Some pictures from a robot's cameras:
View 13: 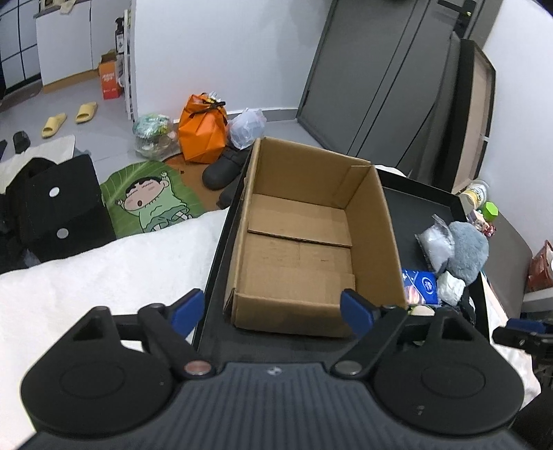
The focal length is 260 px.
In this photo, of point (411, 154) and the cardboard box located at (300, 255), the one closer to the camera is the cardboard box located at (300, 255).
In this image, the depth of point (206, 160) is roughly 103 cm.
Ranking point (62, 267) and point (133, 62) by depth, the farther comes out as point (133, 62).
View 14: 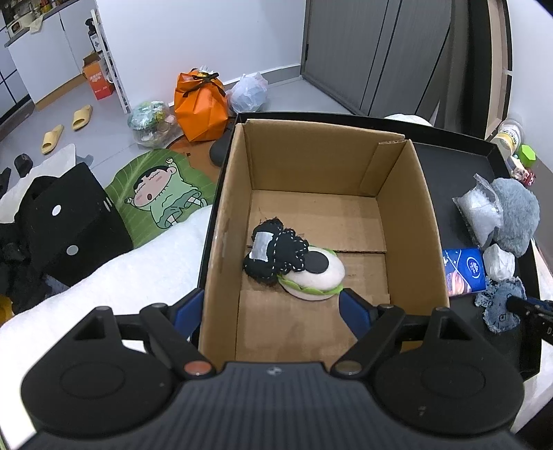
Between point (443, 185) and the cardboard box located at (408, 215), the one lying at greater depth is point (443, 185).
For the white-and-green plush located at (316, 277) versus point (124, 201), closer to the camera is the white-and-green plush located at (316, 277).
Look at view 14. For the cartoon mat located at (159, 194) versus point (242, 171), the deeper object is the cartoon mat located at (159, 194).
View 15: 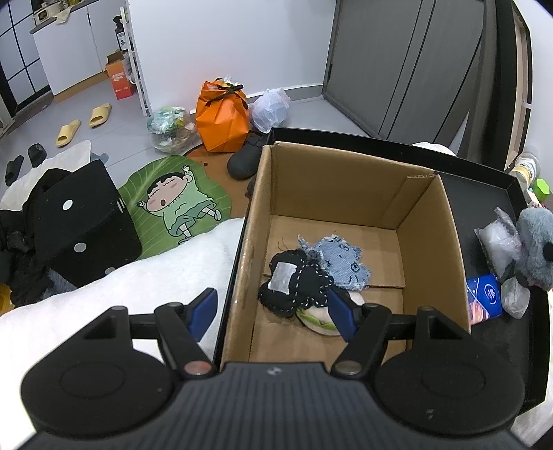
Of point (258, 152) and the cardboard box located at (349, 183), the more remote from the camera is point (258, 152).
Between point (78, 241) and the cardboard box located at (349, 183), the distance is 63 cm.
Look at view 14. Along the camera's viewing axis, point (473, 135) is 38 cm out.
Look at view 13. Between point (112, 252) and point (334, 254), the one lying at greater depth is point (334, 254).
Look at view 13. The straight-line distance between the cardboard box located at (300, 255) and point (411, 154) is 87 cm.
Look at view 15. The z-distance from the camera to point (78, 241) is 51 cm.
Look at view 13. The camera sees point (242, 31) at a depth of 87 cm.
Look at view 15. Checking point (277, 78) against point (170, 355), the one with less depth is point (170, 355).
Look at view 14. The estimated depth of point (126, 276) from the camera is 23 cm.
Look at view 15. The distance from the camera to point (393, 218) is 25 cm.
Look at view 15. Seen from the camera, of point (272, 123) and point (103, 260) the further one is point (272, 123).
